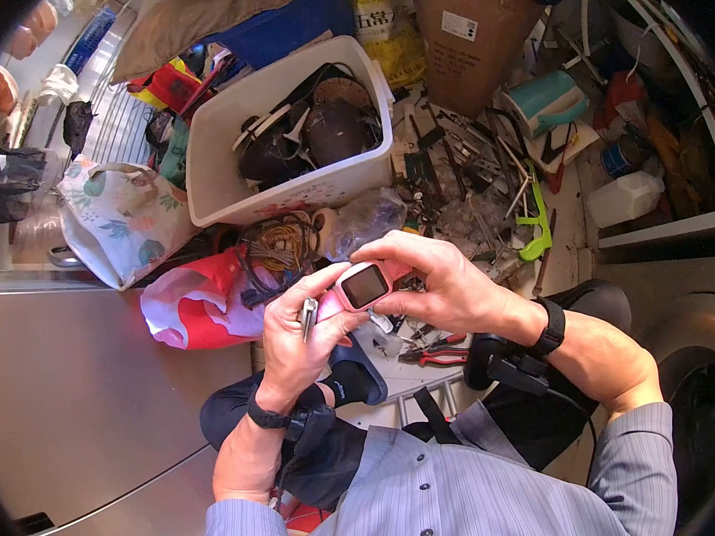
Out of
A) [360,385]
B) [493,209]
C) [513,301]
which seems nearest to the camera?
[513,301]

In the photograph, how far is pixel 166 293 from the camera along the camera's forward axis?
1.637 feet

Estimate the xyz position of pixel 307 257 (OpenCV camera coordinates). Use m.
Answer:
(-0.125, -0.027, 0.685)

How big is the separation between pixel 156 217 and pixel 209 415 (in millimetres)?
482

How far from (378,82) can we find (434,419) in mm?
657

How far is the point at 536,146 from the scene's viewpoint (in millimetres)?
640

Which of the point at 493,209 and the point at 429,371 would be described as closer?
the point at 493,209

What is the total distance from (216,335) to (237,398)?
0.183 metres

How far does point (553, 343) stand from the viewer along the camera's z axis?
0.705ft

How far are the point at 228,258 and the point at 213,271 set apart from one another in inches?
4.73

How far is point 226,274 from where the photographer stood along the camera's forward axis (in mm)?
518

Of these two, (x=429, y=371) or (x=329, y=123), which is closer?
(x=329, y=123)

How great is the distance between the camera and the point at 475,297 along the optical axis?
222 millimetres

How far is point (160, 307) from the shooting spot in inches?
18.53

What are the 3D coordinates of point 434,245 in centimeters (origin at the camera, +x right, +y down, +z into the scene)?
(6.5, -1.9, 22.7)

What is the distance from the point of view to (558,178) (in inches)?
24.25

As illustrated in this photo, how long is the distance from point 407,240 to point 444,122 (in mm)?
695

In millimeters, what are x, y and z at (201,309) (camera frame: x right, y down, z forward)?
(-335, 87, 520)

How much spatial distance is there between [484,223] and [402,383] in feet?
1.697

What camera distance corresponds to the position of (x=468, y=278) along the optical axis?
0.223 meters

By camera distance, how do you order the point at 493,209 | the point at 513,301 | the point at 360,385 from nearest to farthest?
1. the point at 513,301
2. the point at 493,209
3. the point at 360,385

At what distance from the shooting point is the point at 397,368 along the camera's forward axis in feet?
2.507

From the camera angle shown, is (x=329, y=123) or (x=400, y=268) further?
(x=329, y=123)
